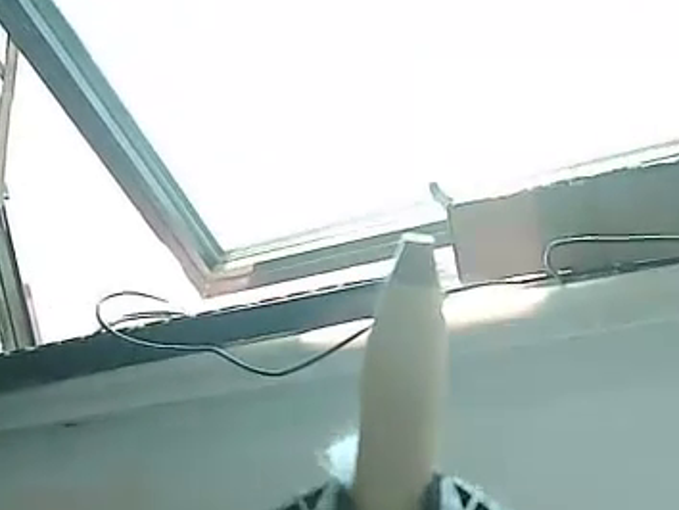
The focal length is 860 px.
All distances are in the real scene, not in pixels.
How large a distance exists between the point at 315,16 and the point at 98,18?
254 millimetres

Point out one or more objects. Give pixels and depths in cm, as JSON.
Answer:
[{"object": "cream-coloured pen", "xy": [396, 449], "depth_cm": 11.9}, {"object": "sill", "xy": [645, 294], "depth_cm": 42.7}]

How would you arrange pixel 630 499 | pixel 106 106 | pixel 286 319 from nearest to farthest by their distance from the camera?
pixel 630 499 < pixel 286 319 < pixel 106 106

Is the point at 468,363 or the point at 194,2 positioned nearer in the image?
the point at 468,363

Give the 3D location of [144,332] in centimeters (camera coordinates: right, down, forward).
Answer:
(-12.5, 5.1, 57.7)

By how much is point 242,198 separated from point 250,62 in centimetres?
18.1

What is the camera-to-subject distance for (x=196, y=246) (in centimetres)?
111.8

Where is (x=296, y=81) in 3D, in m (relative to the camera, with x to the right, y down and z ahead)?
(-0.044, -0.184, 0.957)

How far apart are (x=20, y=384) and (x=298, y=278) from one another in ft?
1.54

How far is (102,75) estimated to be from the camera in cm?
104.1

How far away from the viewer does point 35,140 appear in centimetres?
100.0

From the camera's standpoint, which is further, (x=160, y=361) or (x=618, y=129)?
(x=618, y=129)

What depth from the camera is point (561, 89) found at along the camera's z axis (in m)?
0.85

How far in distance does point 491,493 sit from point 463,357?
0.288 feet

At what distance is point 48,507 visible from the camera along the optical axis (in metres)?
0.69

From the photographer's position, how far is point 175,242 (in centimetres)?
111.2

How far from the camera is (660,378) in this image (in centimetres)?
46.3

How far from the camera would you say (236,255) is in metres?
1.12
